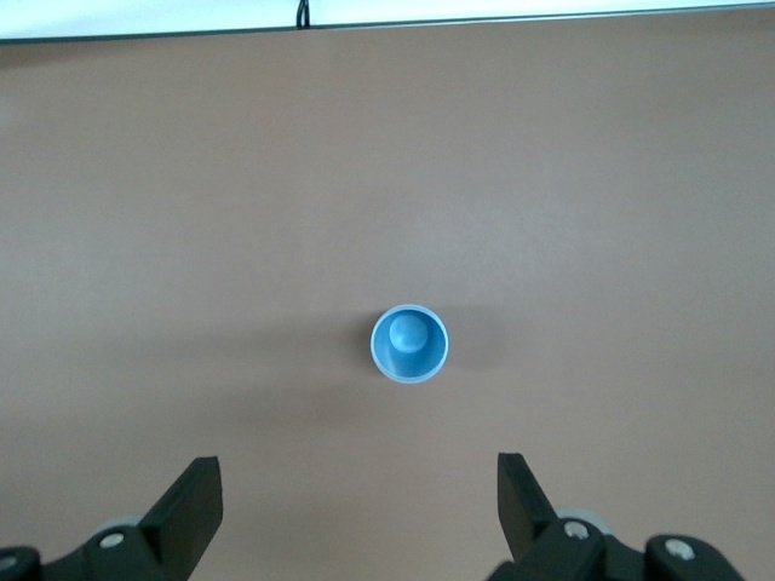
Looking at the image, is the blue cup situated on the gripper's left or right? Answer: It's right for the blue cup.
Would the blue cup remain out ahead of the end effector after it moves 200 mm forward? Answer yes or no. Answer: yes
